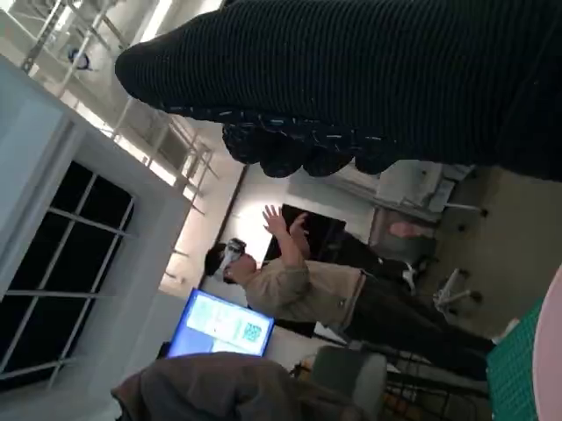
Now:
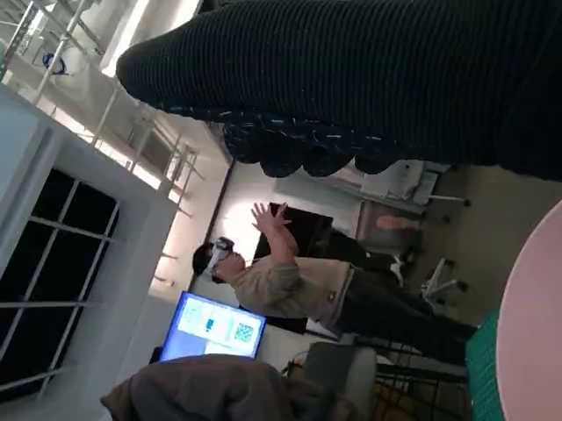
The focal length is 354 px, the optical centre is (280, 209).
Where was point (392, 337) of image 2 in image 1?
[402, 345]
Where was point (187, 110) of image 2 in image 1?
on the gripper
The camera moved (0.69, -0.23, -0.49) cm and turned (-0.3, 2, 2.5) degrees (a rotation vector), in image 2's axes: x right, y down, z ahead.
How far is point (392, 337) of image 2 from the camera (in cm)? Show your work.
Match in image 1: (402, 345)
Lens distortion: small
Without the rotation = (402, 345) rotated by (0.3, -2, -2.5) degrees = (394, 336)
Parallax in x = 394 - 392 = 2 px, too small to triangulate
Depth ≈ 139.4 cm
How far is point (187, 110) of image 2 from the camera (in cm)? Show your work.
Match in image 1: it moves with the camera, so can't triangulate
Depth ≈ 9.5 cm
